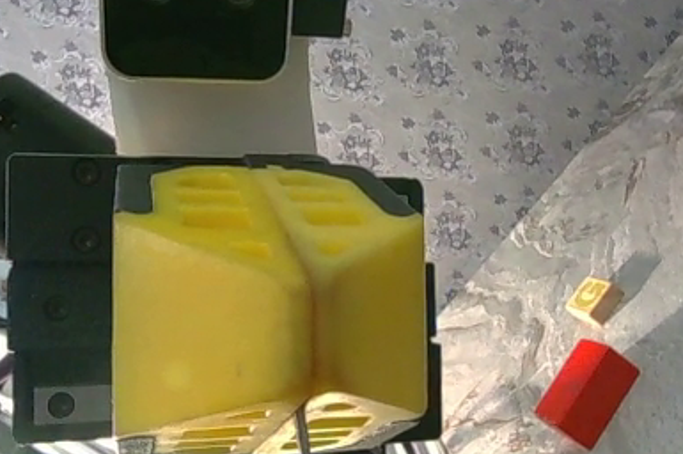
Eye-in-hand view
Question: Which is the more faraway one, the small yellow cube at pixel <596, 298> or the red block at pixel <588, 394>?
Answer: The small yellow cube is further away.

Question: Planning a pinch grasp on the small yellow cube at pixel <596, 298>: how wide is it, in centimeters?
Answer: About 3.2 cm across.

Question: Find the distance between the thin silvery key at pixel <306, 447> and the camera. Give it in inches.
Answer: Somewhere near 3.7 in.

